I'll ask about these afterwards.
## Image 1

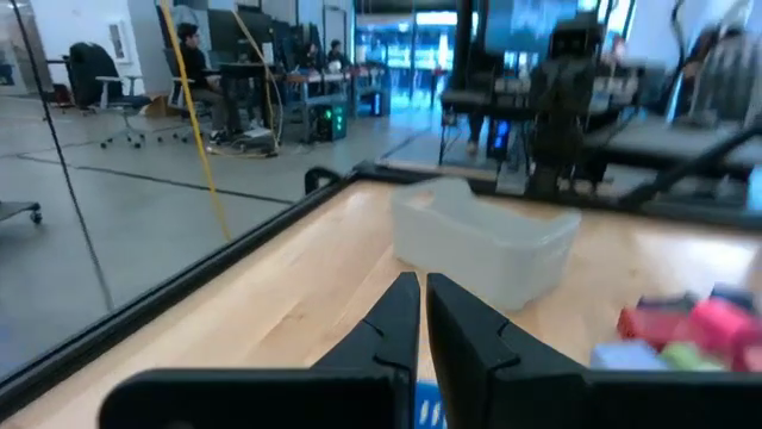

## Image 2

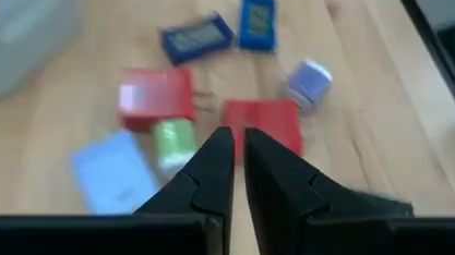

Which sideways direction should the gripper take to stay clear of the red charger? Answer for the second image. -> Right
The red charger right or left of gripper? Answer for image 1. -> Right
